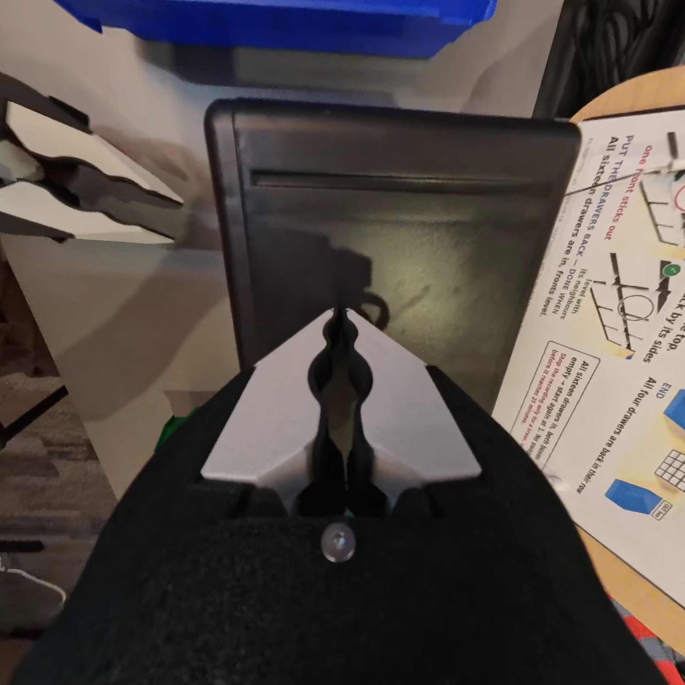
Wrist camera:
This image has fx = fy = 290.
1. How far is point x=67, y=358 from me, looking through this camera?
0.402 meters.
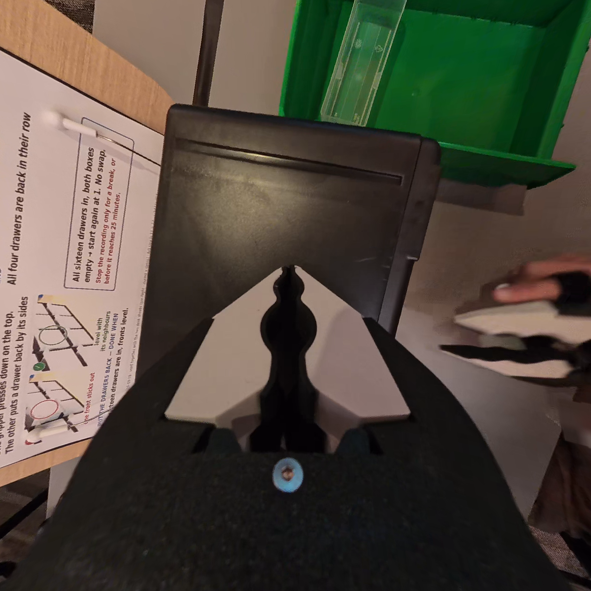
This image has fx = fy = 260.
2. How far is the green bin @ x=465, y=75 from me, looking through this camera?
0.322 meters.
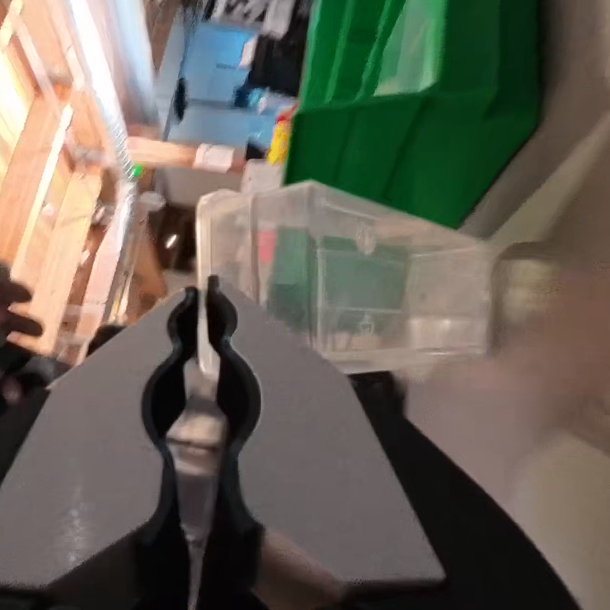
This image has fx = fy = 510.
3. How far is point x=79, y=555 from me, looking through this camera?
0.060 meters.
